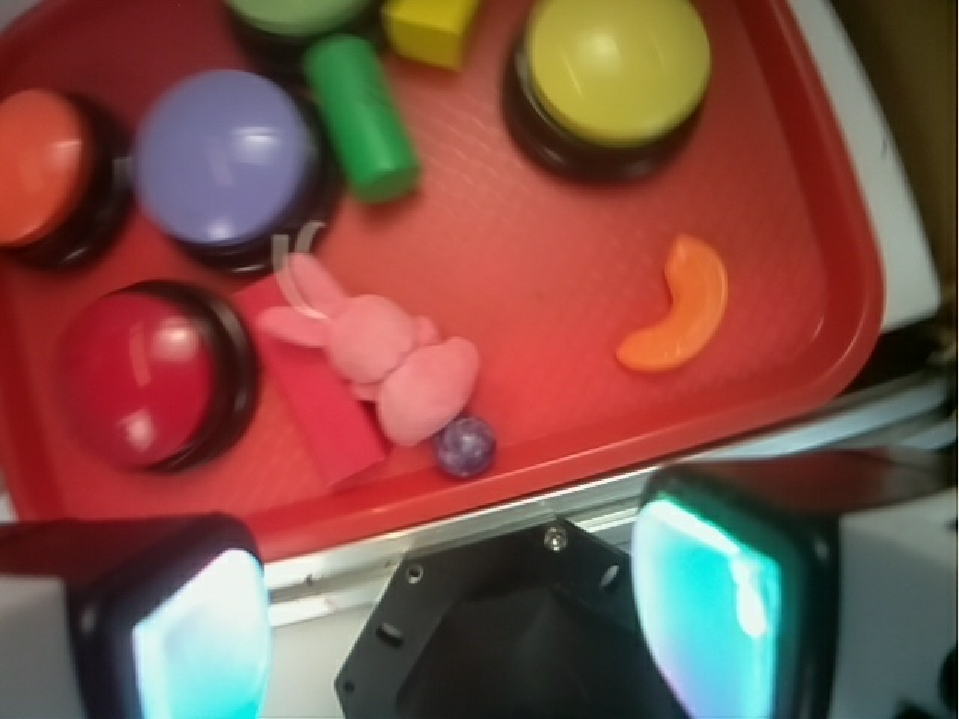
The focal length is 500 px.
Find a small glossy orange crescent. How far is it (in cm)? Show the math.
Pixel: (678, 307)
Edges: (649, 372), (714, 249)
Size in the image = √((714 - 649)² + (372 - 249)²) = 139 px
Physical size ≈ 5.8 cm
Distance = focal length × physical size / size in the image = 500 × 5.8 / 139 = 20.9 cm
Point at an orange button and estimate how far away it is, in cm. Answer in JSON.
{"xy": [38, 168], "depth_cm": 18.6}
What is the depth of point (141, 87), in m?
0.22
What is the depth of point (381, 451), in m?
0.20
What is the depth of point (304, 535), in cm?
20.4
